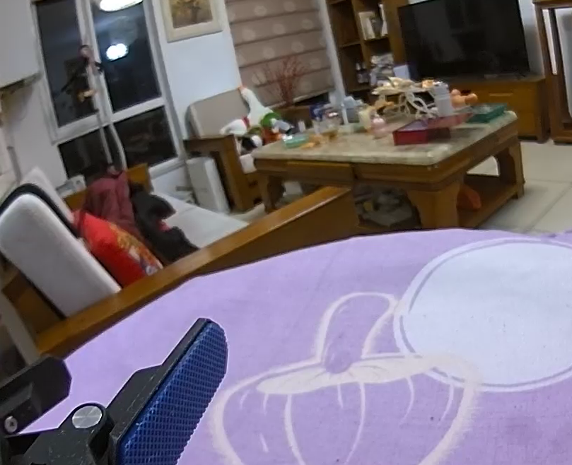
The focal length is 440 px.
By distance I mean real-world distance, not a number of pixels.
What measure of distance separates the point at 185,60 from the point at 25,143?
1497 millimetres

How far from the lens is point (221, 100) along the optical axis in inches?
138.86

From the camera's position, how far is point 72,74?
2.983 metres

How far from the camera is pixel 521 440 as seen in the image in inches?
6.96

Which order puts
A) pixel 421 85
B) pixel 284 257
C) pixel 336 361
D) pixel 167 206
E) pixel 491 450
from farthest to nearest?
pixel 421 85 > pixel 167 206 > pixel 284 257 > pixel 336 361 > pixel 491 450

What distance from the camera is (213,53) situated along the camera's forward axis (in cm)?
355.3

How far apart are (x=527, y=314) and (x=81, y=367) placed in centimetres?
37.4

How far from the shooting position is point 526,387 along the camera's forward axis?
0.205 m

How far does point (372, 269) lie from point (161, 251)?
3.456 feet

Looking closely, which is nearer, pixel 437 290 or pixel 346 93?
pixel 437 290

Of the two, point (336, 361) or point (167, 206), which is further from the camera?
point (167, 206)

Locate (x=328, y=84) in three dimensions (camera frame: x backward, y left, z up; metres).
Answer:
(-4.221, -0.387, 1.480)

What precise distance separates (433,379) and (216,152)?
9.850 feet

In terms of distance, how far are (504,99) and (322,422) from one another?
128.62 inches

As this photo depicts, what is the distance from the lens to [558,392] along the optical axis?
7.49 inches

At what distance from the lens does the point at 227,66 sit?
11.966 ft

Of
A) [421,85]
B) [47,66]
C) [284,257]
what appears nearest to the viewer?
[284,257]

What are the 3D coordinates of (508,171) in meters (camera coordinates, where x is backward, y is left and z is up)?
(-2.058, -1.146, 0.318)

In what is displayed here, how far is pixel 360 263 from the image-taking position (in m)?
0.388

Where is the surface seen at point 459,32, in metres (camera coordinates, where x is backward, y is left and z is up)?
(-3.084, -1.339, 1.631)

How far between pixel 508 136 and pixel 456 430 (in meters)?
2.056

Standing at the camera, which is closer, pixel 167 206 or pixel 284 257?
pixel 284 257

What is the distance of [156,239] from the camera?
1345 millimetres
